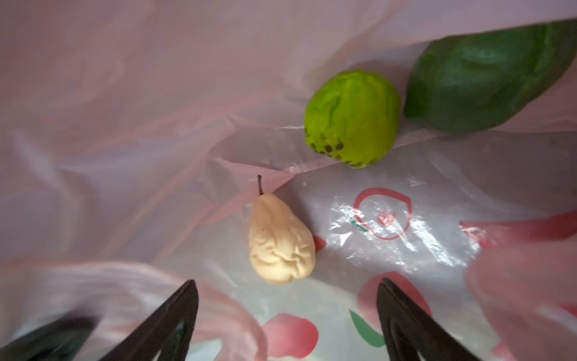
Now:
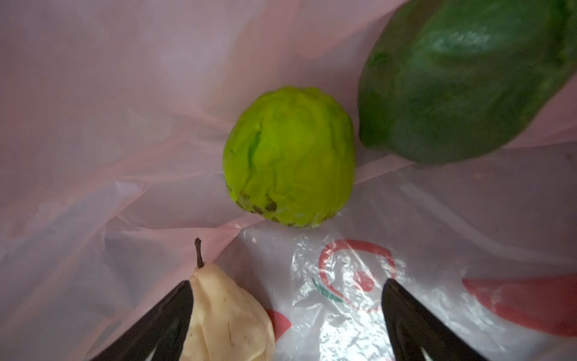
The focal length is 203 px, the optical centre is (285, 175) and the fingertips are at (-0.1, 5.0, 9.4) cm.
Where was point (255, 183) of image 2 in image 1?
[332, 130]
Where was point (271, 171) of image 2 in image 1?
[343, 123]
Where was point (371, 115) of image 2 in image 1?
[415, 95]
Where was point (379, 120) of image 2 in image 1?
[420, 99]
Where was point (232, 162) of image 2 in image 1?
[316, 116]
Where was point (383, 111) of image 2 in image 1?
[424, 93]
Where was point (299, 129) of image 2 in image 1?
[366, 98]
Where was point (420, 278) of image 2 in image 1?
[429, 219]
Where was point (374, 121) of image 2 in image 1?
[417, 100]
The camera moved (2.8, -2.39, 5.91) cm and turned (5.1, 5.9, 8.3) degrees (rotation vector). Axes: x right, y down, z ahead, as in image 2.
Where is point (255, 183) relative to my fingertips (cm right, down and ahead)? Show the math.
In image 1: (332, 130)
Lens distortion: small
With the camera's turn undone = (332, 130) rotated by (-5.1, -5.9, -8.3) degrees = (304, 145)
Parallax in x = 304 - 255 = 49 px
Pixels from centre = 304 - 285 = 19 px
Depth = (focal length * move right - pixels from centre * move ahead) / parallax = (203 * 2.8 - 19 * 5.91) / 49 = (568.4 - 112.29) / 49 = 456.11 / 49 = 9.3 cm
Right of the camera = (x - centre x) * depth / focal length = (255 - 285) * 9.3 / 203 = -1.4 cm
Down from the camera = (y - centre y) * depth / focal length = (183 - 175) * 9.3 / 203 = 0.4 cm
From the fingertips = (right, down, depth) - fingertips = (-1.4, 0.4, 9.3) - (-0.1, 5.0, 9.4) = (-1.3, -4.6, -0.1) cm
Would the fingertips close on that exact spot? no
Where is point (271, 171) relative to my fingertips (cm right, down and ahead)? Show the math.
In image 1: (343, 123)
Lens distortion: small
With the camera's turn undone = (343, 123) rotated by (-5.1, -5.9, -8.3) degrees = (314, 137)
Parallax in x = 314 - 271 = 43 px
Pixels from centre = 314 - 285 = 29 px
Depth = (focal length * move right - pixels from centre * move ahead) / parallax = (203 * 2.8 - 29 * 5.91) / 43 = (568.4 - 171.39) / 43 = 397.01 / 43 = 9.2 cm
Right of the camera = (x - centre x) * depth / focal length = (271 - 285) * 9.2 / 203 = -0.6 cm
Down from the camera = (y - centre y) * depth / focal length = (171 - 175) * 9.2 / 203 = -0.2 cm
From the fingertips = (right, down, depth) - fingertips = (-0.6, -0.2, 9.2) - (-0.1, 5.0, 9.4) = (-0.5, -5.2, -0.2) cm
Would the fingertips close on that exact spot? no
